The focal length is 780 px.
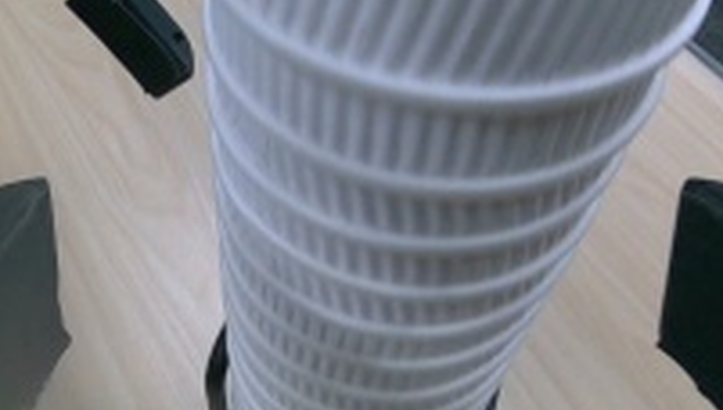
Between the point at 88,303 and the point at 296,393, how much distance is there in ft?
0.79

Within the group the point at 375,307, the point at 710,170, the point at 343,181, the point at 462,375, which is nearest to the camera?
the point at 343,181

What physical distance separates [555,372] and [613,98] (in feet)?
1.00

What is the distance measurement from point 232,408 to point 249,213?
0.455ft

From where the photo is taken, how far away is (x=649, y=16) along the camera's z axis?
0.10 m

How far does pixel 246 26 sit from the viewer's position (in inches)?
4.22

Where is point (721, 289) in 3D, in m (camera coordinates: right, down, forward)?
(0.040, 0.009, 0.091)

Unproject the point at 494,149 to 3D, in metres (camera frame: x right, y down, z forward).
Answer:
(0.017, -0.008, 0.106)

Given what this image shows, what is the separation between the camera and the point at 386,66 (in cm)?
9.8

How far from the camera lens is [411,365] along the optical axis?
154 millimetres

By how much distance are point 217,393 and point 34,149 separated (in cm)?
24.9

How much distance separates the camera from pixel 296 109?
110mm

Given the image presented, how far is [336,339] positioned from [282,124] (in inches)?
2.10

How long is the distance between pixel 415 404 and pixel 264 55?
9.4cm

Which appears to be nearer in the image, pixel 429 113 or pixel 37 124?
pixel 429 113

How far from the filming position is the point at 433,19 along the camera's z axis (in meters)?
0.09

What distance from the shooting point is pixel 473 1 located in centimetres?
9.0

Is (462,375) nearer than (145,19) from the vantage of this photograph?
Yes

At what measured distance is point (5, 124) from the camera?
0.45 m

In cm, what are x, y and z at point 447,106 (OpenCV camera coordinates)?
(1.1, -1.3, 10.0)

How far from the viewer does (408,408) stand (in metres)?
0.17

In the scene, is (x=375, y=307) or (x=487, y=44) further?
(x=375, y=307)

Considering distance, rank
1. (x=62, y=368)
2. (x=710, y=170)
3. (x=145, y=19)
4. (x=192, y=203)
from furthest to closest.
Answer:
(x=710, y=170) → (x=192, y=203) → (x=62, y=368) → (x=145, y=19)
